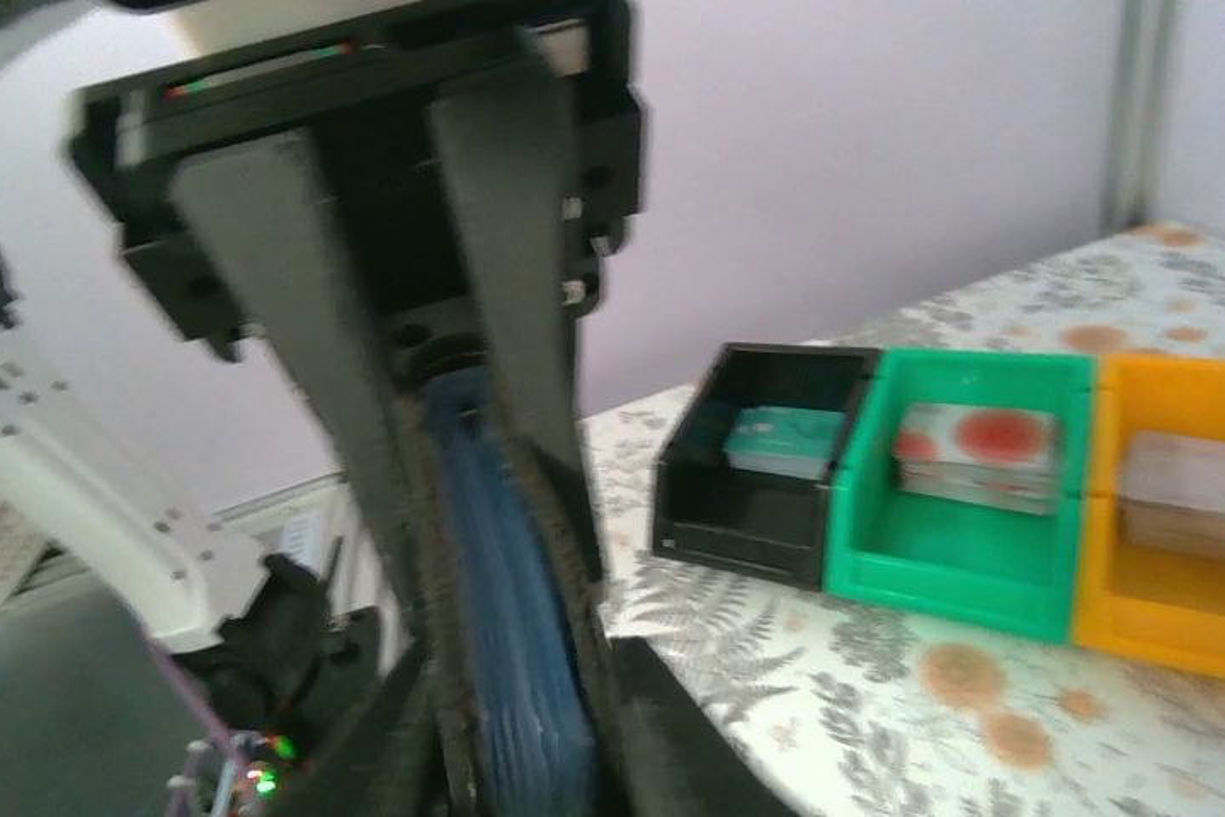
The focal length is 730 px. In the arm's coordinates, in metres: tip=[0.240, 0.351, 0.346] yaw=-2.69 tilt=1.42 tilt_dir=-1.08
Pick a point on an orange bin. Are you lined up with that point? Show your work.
Orange bin: pixel (1178, 625)
Where the gripper would land if lowered straight down: (541, 675)
Gap right in the picture ≈ 0.227 m
Gap up in the picture ≈ 0.174 m
Picture right, in the arm's axes = (cos(yaw), sin(yaw)) = (cos(-2.69), sin(-2.69)) = (-0.900, -0.436)
Picture up, in the arm's axes = (-sin(yaw), cos(yaw)) = (0.436, -0.900)
Move = gap right * picture right + gap up * picture up = 0.227 * (-0.900, -0.436) + 0.174 * (0.436, -0.900) = (-0.128, -0.256) m
New position = tip + move = (0.240, 0.351) + (-0.128, -0.256) = (0.112, 0.095) m
Distance to move = sqrt((-0.128)^2 + (-0.256)^2) = 0.286 m
Lined up (within 0.02 m)? 0.286 >= 0.02, so no
